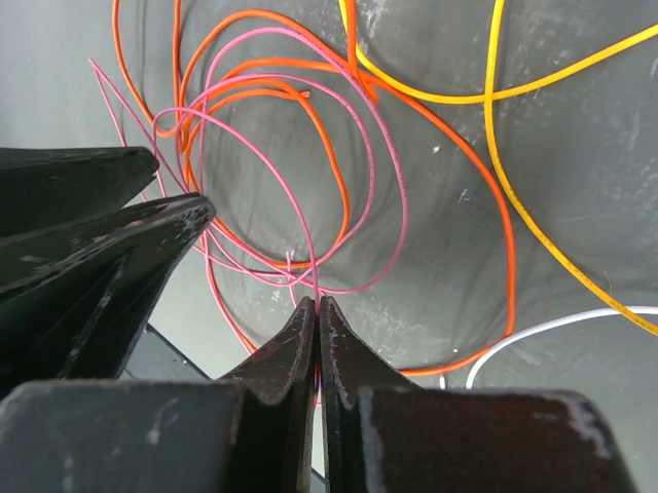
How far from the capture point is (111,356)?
0.133m

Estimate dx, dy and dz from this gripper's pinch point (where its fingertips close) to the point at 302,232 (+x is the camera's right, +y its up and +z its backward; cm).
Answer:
(-0.7, 2.7, -1.5)

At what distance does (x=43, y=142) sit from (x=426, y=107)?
246 mm

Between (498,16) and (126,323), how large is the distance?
14.4 centimetres

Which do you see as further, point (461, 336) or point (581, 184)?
point (461, 336)

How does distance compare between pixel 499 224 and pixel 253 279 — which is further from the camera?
pixel 253 279

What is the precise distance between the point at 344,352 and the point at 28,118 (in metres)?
0.269

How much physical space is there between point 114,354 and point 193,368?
0.128m

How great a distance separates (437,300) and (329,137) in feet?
0.226

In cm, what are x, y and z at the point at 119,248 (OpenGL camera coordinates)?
(-6.2, 0.1, -11.9)

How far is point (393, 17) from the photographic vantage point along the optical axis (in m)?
0.115

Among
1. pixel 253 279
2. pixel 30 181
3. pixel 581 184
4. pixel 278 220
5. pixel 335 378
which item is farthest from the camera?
pixel 253 279

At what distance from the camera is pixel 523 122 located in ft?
0.353

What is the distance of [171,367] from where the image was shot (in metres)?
0.270

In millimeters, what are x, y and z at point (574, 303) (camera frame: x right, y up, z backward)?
(73, -16, -118)

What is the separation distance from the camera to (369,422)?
0.032m

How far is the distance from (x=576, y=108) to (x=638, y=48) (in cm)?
1.6

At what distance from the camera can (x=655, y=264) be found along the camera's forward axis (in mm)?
104

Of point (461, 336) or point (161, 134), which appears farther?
point (161, 134)

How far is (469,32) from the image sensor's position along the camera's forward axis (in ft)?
0.348

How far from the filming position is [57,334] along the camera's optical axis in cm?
11.4

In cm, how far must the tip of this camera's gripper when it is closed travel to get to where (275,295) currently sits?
4.5

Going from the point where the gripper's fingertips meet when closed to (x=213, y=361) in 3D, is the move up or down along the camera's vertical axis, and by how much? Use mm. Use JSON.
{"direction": "down", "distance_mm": 46}

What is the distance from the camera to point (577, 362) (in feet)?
0.408

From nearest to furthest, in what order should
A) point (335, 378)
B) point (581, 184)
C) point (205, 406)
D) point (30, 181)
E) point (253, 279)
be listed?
point (205, 406) < point (335, 378) < point (581, 184) < point (30, 181) < point (253, 279)

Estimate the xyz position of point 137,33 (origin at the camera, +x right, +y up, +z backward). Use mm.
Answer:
(-82, 93, -171)

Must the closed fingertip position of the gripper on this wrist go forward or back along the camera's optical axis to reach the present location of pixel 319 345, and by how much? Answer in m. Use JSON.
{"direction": "back", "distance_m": 0.049}
